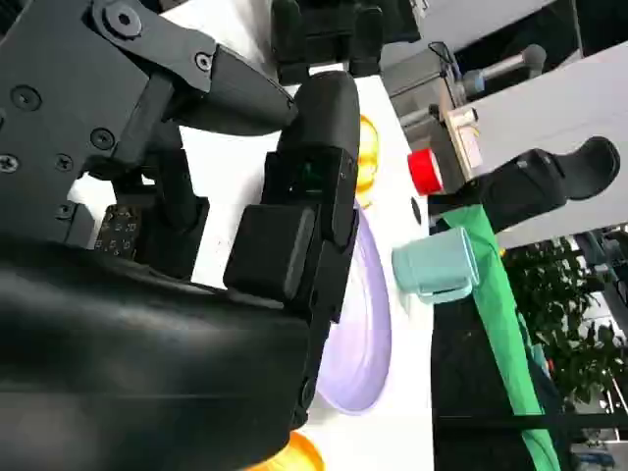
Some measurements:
<question>How far does the surface at (517, 335) sit from the surface at (349, 407) (cm)?</question>
<answer>81.7cm</answer>
<question>Depth to the surface at (539, 315), please. In cm, please.</question>
<answer>378.0cm</answer>
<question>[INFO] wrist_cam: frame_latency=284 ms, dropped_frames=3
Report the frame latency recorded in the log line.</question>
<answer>284 ms</answer>
<question>Camera-to-plate at (358, 335) range (cm)?</question>
<answer>33.8cm</answer>
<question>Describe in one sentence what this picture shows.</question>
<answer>A black robotic gripper is seen up close over a white table holding tableware and other small items, with a sink area and green plants in the background.</answer>
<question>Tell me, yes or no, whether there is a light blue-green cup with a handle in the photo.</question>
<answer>Yes, there is a light blue-green cup with a handle.</answer>
<question>Work out how far the plate at (358, 335) is from the surface at (410, 308). In cm, please.</question>
<answer>22.9cm</answer>
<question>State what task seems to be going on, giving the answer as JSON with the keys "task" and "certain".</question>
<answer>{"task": "handling tableware on a table with a robotic gripper", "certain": false}</answer>
